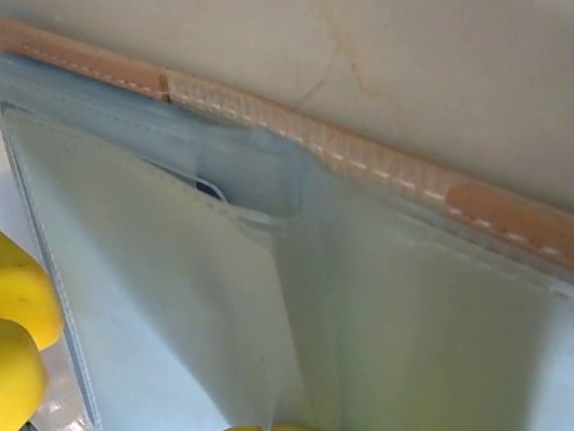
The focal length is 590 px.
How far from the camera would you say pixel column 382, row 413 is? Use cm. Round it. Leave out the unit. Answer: 7
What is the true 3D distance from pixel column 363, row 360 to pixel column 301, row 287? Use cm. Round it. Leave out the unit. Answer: 1
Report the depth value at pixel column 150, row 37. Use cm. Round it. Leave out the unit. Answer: 8
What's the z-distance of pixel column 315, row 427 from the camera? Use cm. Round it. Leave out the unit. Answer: 8
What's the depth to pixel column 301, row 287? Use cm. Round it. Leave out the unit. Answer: 7
